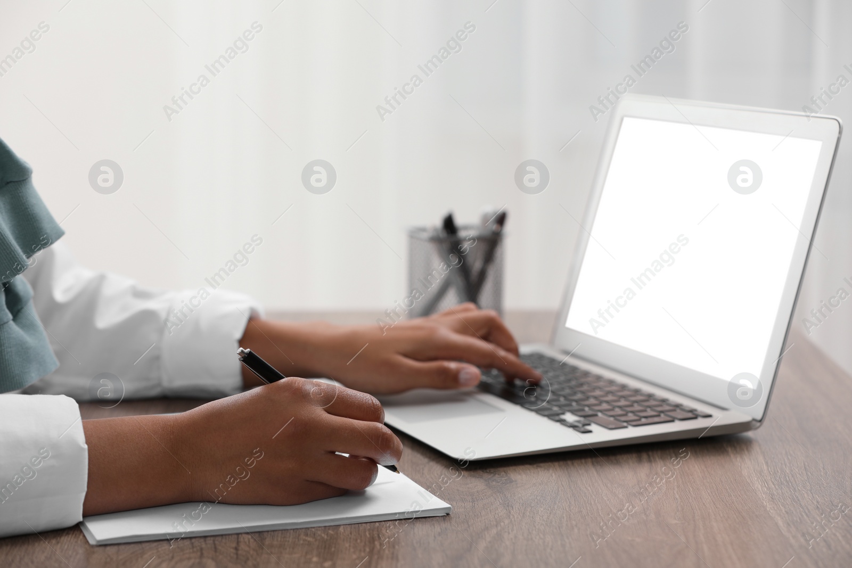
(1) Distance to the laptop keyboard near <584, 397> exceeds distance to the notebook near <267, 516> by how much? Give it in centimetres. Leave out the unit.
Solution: 16.7
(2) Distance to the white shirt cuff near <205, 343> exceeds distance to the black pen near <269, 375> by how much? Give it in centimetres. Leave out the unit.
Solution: 17.4
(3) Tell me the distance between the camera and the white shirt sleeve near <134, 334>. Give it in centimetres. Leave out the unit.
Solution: 84.9
